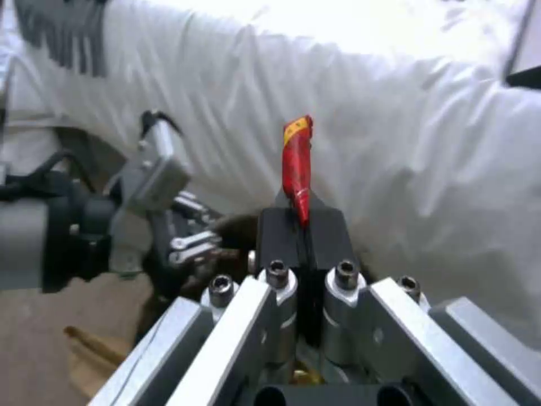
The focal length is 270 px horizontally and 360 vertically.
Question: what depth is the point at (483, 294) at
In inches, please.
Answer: 11.6 inches

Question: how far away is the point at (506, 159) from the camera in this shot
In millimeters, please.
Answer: 277 millimeters

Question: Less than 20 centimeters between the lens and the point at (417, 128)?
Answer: no

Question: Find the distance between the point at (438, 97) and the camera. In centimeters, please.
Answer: 31.0 centimeters

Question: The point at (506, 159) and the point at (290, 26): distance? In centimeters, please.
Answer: 28.9 centimeters

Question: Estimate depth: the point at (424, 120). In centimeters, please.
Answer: 31.4 centimeters

